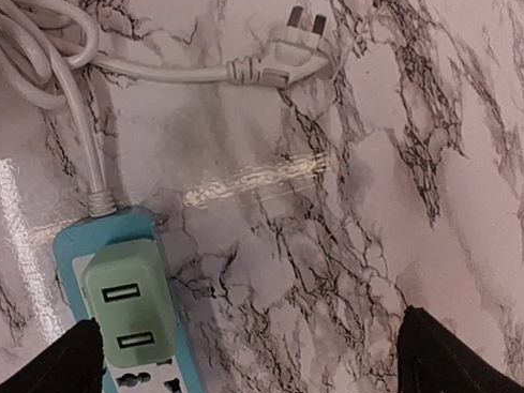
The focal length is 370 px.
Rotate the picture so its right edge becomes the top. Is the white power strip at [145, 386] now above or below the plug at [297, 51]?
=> Below.
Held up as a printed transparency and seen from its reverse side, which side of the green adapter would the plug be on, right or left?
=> Left.
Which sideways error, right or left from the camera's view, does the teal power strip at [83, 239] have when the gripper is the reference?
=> Left.
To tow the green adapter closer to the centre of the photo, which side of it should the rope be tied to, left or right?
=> Right.
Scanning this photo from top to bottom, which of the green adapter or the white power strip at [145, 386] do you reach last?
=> The white power strip.
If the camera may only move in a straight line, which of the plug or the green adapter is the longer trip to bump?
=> The plug.
